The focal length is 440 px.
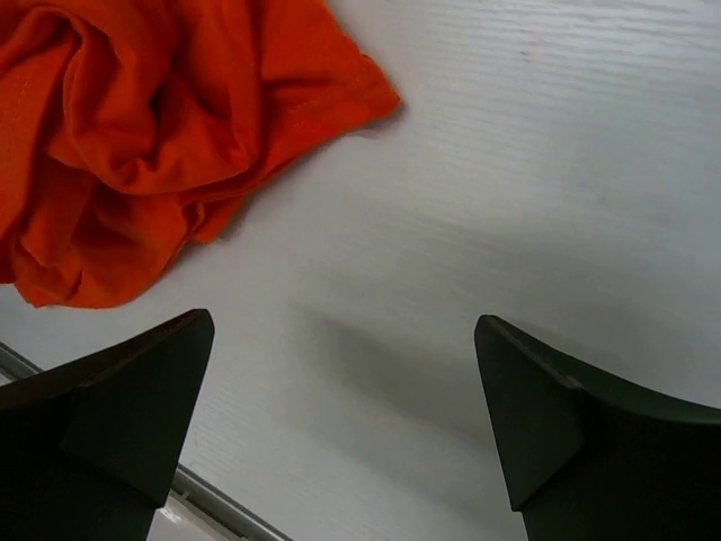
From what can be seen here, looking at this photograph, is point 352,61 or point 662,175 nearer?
point 662,175

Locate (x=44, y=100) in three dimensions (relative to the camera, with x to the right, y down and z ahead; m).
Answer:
(-0.120, -0.067, 0.165)

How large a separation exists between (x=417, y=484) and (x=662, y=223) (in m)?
0.154

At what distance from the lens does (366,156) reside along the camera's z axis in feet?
0.605

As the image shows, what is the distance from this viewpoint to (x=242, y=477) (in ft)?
0.886

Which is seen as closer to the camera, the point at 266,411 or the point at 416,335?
the point at 416,335

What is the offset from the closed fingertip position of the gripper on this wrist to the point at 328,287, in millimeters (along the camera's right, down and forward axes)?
(-9, -12, 59)

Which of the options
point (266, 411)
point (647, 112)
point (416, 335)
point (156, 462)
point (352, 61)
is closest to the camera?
point (156, 462)

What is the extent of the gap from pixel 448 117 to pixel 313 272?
0.300 ft

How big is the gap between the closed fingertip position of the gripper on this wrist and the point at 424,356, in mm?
59

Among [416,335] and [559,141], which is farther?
[416,335]

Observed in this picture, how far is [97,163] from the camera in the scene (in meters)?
0.170

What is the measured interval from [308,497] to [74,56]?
0.775 ft

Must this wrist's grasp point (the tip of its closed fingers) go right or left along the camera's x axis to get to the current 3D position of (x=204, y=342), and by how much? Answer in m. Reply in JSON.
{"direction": "left", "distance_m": 0.046}

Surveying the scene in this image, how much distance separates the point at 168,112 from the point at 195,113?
12 millimetres

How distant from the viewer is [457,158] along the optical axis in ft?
0.551

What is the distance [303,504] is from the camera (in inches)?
9.90

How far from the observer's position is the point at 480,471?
0.641 ft

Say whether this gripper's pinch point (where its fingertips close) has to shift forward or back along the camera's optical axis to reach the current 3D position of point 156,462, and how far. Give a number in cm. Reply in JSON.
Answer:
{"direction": "back", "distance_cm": 3.6}

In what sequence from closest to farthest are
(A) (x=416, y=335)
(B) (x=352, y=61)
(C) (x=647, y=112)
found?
(C) (x=647, y=112)
(B) (x=352, y=61)
(A) (x=416, y=335)

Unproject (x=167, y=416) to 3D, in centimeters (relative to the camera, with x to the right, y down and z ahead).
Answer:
(-5.3, 3.8, 11.9)

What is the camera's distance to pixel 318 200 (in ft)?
0.655

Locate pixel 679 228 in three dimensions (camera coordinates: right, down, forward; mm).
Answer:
(104, -16, 142)

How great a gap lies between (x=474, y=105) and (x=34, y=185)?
0.180 metres

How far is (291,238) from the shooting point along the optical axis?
0.694 ft

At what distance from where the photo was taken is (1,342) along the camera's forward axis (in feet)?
1.229

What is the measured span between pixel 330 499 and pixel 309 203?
161 mm
